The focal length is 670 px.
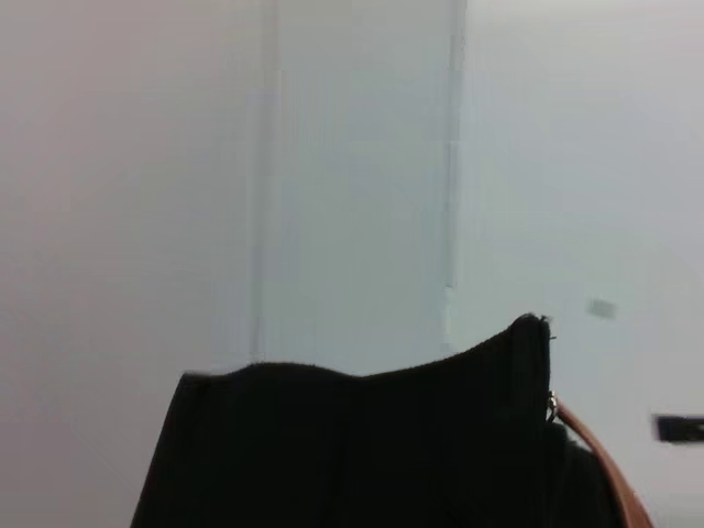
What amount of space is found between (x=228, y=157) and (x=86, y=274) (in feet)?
0.51

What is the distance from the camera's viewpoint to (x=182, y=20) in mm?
489

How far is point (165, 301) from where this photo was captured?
488 mm

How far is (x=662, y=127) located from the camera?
2.747ft

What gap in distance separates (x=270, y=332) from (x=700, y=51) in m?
0.64

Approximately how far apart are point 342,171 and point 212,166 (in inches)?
8.05

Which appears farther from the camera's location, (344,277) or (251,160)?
(344,277)

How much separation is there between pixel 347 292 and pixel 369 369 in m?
0.10

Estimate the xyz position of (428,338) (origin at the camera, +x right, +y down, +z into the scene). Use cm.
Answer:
(11.3, 9.6, 90.3)

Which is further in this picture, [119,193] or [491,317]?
[491,317]

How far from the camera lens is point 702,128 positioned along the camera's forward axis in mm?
816

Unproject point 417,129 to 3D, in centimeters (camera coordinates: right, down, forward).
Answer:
(9.4, -17.8, 86.5)

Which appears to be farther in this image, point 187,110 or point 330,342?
point 330,342

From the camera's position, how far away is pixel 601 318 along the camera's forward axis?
2.824 ft

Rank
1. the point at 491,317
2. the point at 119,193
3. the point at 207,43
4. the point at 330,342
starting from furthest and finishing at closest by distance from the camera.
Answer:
the point at 491,317, the point at 330,342, the point at 207,43, the point at 119,193

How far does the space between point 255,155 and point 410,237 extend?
329 mm

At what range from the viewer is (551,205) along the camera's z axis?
0.90 m

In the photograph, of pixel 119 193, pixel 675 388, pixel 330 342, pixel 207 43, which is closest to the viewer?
pixel 119 193

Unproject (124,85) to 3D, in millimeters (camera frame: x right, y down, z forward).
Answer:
(-147, -122, 453)

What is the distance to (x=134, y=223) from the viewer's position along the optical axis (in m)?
0.46

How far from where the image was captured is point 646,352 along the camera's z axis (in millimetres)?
833

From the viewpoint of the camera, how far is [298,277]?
632 millimetres

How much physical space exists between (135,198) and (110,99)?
2.63 inches
